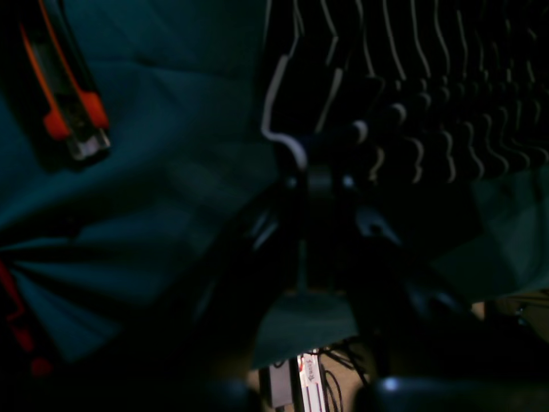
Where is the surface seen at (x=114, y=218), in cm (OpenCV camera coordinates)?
(-9.3, 0.7, 19.6)

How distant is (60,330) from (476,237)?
298 millimetres

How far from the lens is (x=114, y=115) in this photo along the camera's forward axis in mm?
208

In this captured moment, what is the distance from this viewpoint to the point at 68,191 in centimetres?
19.3

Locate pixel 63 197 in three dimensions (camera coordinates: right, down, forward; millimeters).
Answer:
(-118, -5, 192)

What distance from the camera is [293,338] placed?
0.209 metres

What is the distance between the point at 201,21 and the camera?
23.5cm

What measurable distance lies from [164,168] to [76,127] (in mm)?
50

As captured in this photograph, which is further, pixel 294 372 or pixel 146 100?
pixel 294 372

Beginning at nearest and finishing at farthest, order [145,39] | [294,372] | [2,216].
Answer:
1. [2,216]
2. [145,39]
3. [294,372]

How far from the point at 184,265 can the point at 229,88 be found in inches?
4.95

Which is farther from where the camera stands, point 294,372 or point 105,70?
point 294,372

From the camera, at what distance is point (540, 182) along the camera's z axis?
279 mm

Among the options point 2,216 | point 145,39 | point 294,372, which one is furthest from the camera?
point 294,372

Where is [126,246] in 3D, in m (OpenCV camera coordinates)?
(-0.085, 0.024, 0.194)

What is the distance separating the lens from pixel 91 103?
19.6 centimetres

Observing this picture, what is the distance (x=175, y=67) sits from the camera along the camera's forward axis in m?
0.223

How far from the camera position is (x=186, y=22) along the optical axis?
0.232 m

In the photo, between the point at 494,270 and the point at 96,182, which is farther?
the point at 494,270

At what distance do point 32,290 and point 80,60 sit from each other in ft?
0.435

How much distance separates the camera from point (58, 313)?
0.580 feet

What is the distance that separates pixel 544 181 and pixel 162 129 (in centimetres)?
35.1

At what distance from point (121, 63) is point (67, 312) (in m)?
0.154
